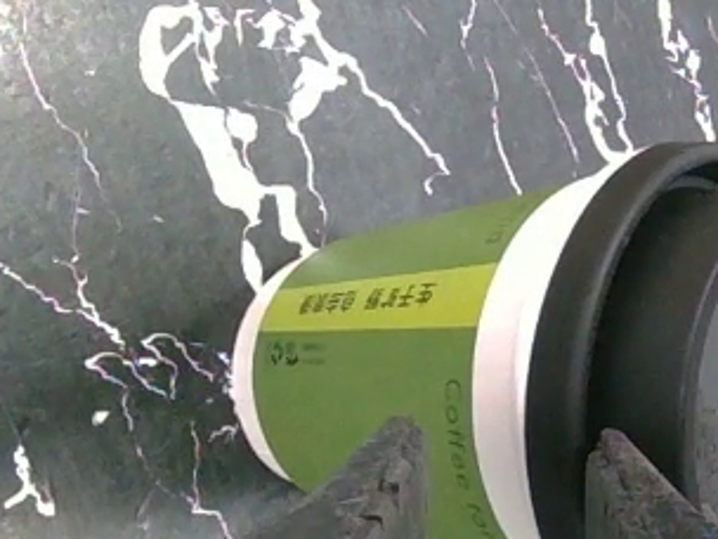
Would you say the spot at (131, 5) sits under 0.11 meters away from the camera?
no
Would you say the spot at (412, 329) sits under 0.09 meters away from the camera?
no
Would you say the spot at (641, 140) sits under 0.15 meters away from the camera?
no
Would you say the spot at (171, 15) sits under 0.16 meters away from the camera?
no
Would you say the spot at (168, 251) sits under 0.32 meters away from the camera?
yes
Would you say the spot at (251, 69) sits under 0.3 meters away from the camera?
yes
